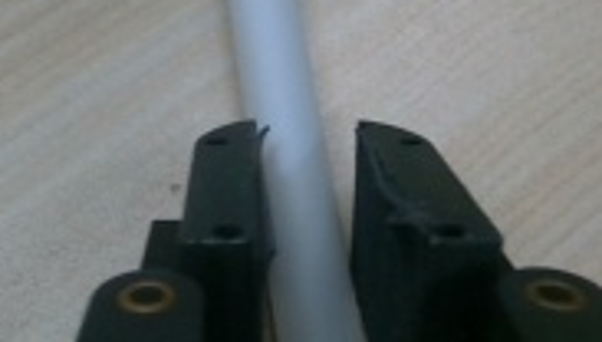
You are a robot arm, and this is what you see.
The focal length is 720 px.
Which is nearest the camera out of point (521,106) and the rod at (281,90)?
Answer: the rod at (281,90)
What's the distance between point (47,47) and the rod at (281,90)?
Answer: about 4.7 cm
What is the Euclidean distance between point (521,106) and point (287,307)?
Answer: about 5.9 cm
Which would the camera see as farther away: point (330,300) or point (47,47)?
Answer: point (47,47)
how far behind point (287,307), depth-wise, is point (110,41)?
Answer: about 3.0 cm
How far into the scene is point (587,261), counting from the camera?
Answer: about 11.8 cm
Give the depth of point (307,231) relative to the camera.
Answer: about 9.4 cm
